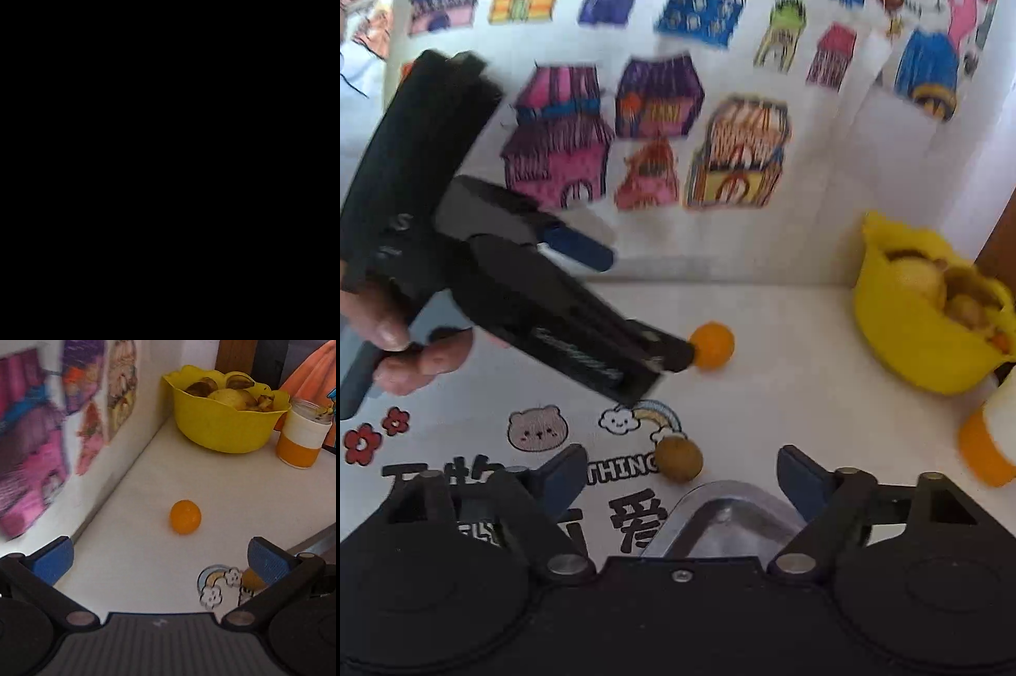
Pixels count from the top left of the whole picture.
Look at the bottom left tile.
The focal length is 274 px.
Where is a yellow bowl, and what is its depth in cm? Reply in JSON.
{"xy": [217, 427], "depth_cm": 38.3}
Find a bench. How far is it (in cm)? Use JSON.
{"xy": [232, 483], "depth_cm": 37.0}
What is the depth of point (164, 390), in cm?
44.1
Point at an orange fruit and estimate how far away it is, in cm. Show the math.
Location: (185, 516)
Edge pixels: (185, 499), (185, 535)
Apparent size = 535 - 499 = 36 px
True size ≈ 3.7 cm
Distance from the camera = focal length × true size / apparent size = 274 × 3.7 / 36 = 28.2 cm
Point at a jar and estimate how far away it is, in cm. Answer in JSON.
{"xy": [302, 435], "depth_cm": 39.7}
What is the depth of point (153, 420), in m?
0.42
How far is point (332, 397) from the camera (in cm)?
67.0
